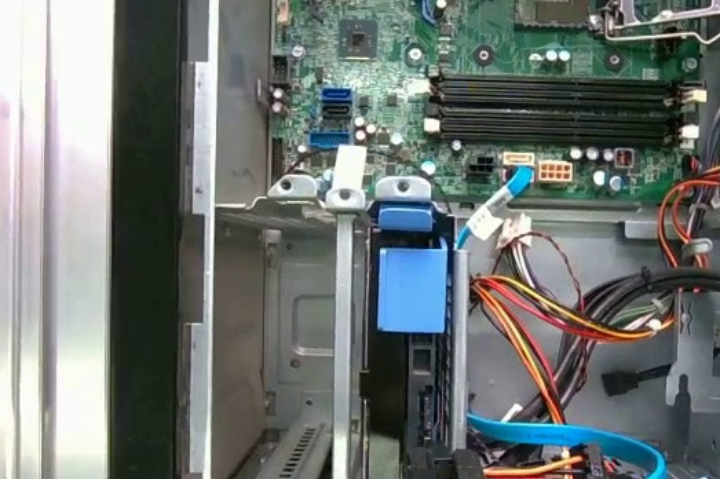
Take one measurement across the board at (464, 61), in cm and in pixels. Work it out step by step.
Actual size ≈ 24.1 cm
Edge pixels: (277, 58), (698, 65)
Size in pixels = √((698 − 277)² + (65 − 58)²) = 421 px
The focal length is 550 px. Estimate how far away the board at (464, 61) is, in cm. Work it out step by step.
Distance = focal length × actual size / size in pixels = 550 × 24.1 / 421 = 31.5 cm
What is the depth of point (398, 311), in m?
0.172
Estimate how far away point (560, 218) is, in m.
0.324
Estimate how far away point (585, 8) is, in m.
0.312
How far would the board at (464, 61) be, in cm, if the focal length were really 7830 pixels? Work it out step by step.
Distance = focal length × actual size / size in pixels = 7830 × 24.1 / 421 = 448.2 cm
